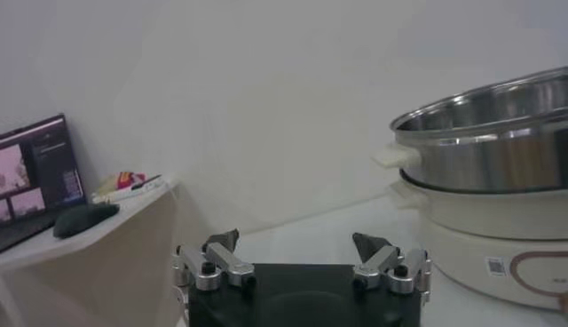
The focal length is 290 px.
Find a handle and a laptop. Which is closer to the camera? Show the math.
Handle: pixel (397, 155), depth ≈ 37.7 cm
Laptop: pixel (40, 179), depth ≈ 78.9 cm
Comparison: 37.7 < 78.9
Closer to the camera: handle
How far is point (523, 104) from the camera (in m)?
0.46
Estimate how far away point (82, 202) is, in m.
0.78
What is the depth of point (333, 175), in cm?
74.2
